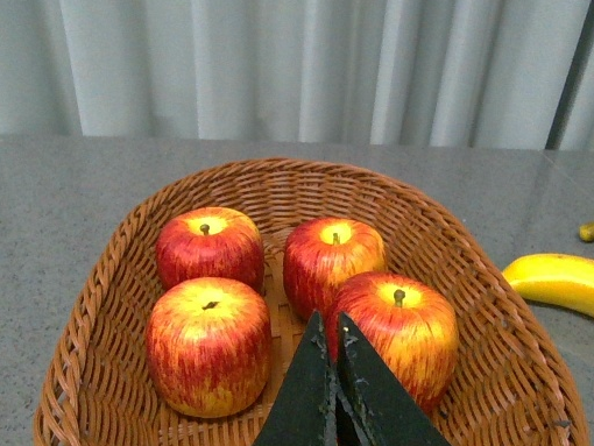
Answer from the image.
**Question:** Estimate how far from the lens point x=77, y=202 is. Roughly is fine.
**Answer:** Around 475 millimetres.

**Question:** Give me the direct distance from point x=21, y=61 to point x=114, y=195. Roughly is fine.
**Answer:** About 280 millimetres, straight-line.

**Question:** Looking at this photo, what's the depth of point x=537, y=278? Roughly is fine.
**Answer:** About 352 millimetres.

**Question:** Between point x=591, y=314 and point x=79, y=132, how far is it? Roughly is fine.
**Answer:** roughly 655 millimetres

